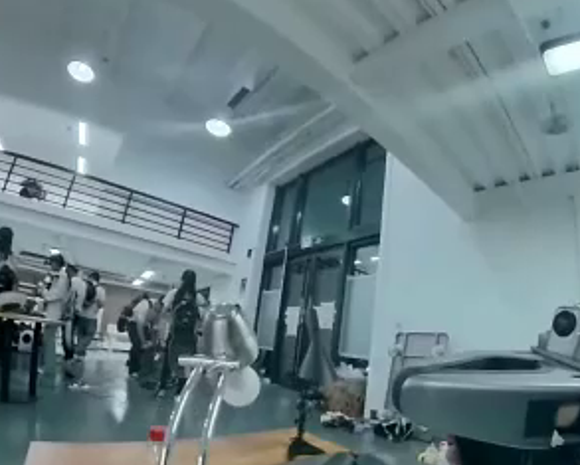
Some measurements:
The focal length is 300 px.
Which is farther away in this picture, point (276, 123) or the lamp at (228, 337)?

Point (276, 123)

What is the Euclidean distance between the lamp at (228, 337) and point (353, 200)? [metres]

4.612 m

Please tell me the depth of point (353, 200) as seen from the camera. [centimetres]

473.7 cm

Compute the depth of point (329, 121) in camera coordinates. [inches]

183.8 in

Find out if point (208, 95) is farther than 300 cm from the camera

Yes

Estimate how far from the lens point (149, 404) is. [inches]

106.5 in

